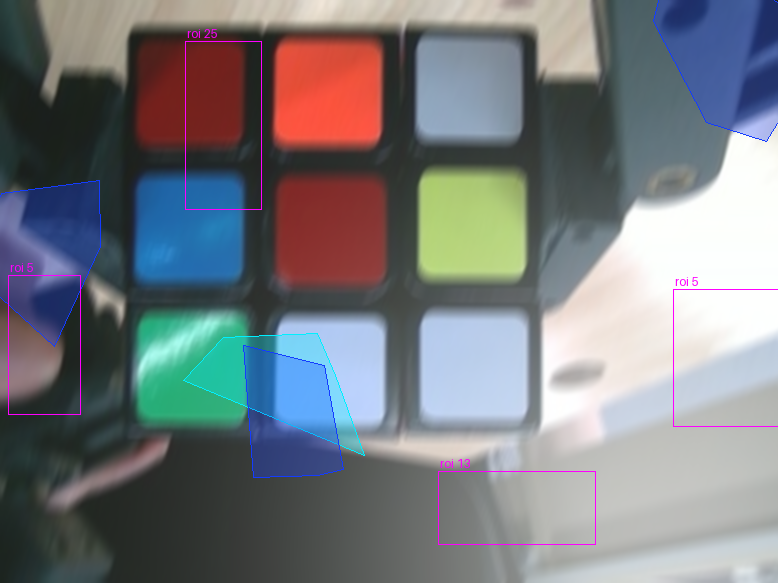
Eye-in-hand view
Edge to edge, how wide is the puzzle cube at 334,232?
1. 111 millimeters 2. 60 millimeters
2

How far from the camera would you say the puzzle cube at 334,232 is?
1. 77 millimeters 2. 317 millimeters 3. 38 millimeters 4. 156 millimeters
1

